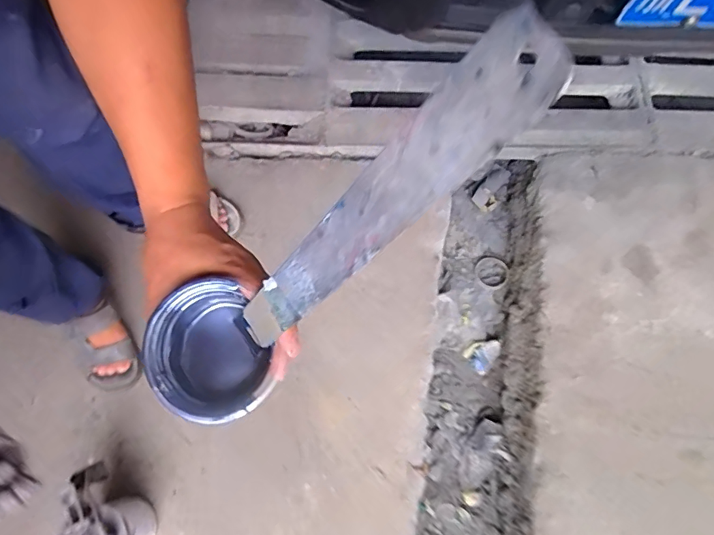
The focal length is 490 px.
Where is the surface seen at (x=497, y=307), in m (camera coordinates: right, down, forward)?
(0.353, 0.101, 1.228)

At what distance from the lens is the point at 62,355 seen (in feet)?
3.16

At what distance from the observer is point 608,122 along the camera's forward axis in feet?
3.78

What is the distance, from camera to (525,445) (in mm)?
1021

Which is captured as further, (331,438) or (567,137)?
(567,137)

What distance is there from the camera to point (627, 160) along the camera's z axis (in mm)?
1138

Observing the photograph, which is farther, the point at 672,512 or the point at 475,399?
the point at 475,399

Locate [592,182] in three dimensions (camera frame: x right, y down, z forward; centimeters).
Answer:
(54.4, -19.7, 113.3)

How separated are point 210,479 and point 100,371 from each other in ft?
0.96

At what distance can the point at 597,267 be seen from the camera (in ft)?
3.54

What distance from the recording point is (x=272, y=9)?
120.6 centimetres

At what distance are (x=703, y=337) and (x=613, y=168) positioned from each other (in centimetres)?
41.5

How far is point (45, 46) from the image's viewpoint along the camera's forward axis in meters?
0.58

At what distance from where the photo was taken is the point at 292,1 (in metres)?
1.24

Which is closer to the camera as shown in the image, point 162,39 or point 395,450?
point 162,39

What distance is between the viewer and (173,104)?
1.119 feet

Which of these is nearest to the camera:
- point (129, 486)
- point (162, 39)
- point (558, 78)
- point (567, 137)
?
point (558, 78)

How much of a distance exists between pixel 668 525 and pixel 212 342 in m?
0.99

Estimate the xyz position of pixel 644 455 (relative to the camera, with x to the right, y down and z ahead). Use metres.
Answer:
(0.555, 0.363, 0.951)

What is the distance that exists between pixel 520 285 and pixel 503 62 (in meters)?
1.10

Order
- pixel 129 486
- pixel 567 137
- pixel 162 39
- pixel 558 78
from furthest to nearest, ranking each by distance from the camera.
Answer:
pixel 567 137 > pixel 129 486 > pixel 162 39 > pixel 558 78

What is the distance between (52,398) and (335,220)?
3.153ft

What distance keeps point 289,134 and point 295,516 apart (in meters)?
0.82
